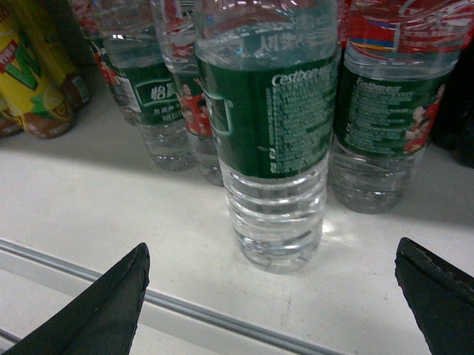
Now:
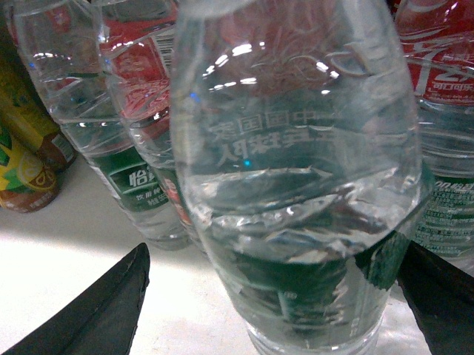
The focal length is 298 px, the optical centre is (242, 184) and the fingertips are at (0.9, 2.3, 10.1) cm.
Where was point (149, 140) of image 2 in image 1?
[178, 48]
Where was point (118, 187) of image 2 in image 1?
[140, 99]
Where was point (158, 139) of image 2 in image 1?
[186, 50]
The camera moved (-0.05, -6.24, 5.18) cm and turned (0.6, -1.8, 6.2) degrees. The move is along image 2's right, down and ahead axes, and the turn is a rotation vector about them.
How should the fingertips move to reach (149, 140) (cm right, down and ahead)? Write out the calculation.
Match in image 1: (178, 48)
Lens distortion: small
With the camera's turn undone = (178, 48) rotated by (-0.6, 1.8, -6.2) degrees = (174, 60)
Disparity in y = 60 - 140 = -80 px
Pixels from centre = 60 - 184 = -124 px
Depth = (focal length × move down - pixels from centre × move ahead) / disparity = (298 × (-6.24) - (-124) × 5.18) / (-80) = (-1859.52 - (-642.32)) / (-80) = -1217.2 / (-80) = 15.2 cm
Right of the camera = (x - centre x) × depth / focal length = (149 - 242) × 15.2 / 298 = -4.7 cm
Down from the camera = (y - centre y) × depth / focal length = (140 - 184) × 15.2 / 298 = -2.2 cm
Offset = (right, down, depth) - fingertips = (-4.7, -2.2, 15.2) - (0.9, 2.3, 10.1) = (-5.6, -4.5, 5.1) cm
Between the fingers? no
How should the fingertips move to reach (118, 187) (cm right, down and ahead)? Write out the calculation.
Match in image 1: (140, 99)
Lens distortion: small
With the camera's turn undone = (140, 99) rotated by (-0.6, 1.8, -6.2) degrees = (142, 114)
Disparity in y = 114 - 187 = -73 px
Pixels from centre = 114 - 184 = -70 px
Depth = (focal length × move down - pixels from centre × move ahead) / disparity = (298 × (-6.24) - (-70) × 5.18) / (-73) = (-1859.52 - (-362.6)) / (-73) = -1496.92 / (-73) = 20.5 cm
Right of the camera = (x - centre x) × depth / focal length = (118 - 242) × 20.5 / 298 = -8.5 cm
Down from the camera = (y - centre y) × depth / focal length = (187 - 184) × 20.5 / 298 = 0.2 cm
Offset = (right, down, depth) - fingertips = (-8.5, 0.2, 20.5) - (0.9, 2.3, 10.1) = (-9.4, -2.1, 10.4) cm
Between the fingers? no
